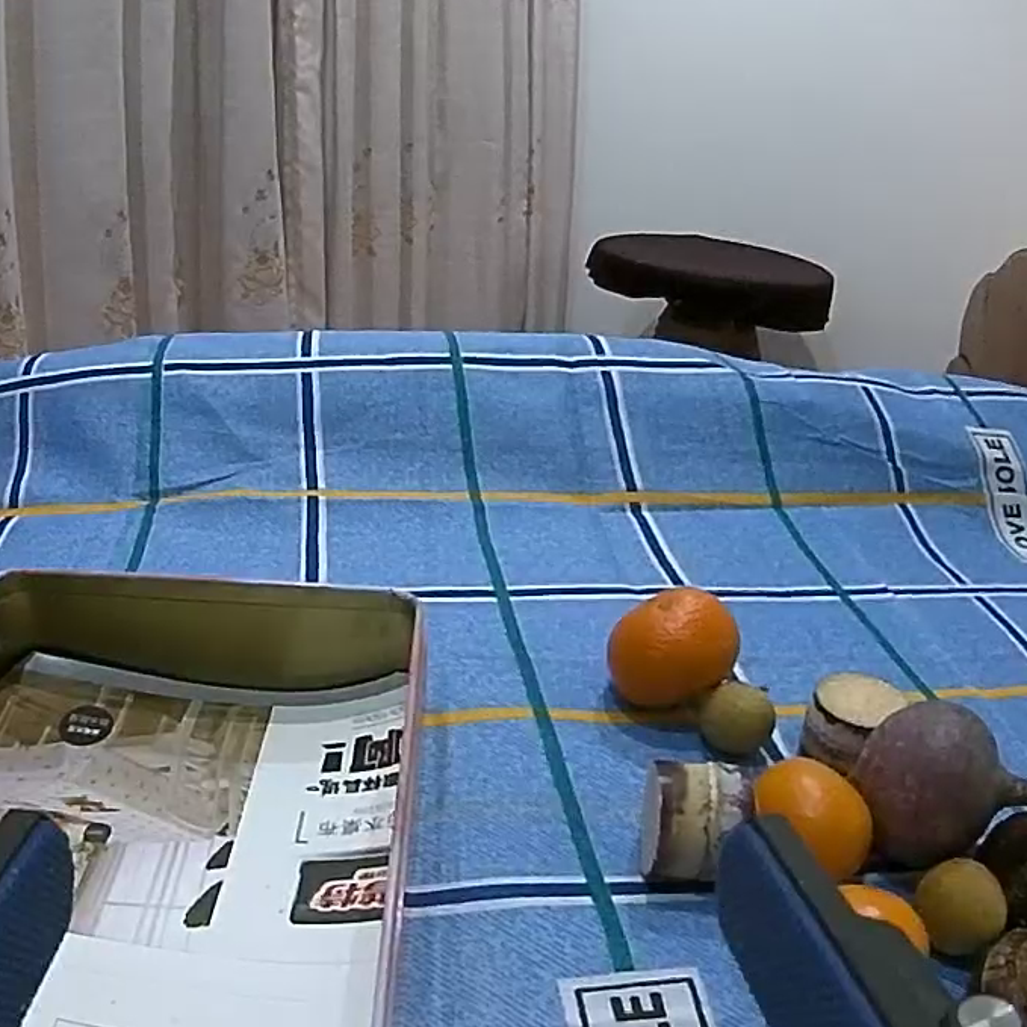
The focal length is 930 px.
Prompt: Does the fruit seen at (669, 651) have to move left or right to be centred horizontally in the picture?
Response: Left.

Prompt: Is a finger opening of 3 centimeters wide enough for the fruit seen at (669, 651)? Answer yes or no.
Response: No.

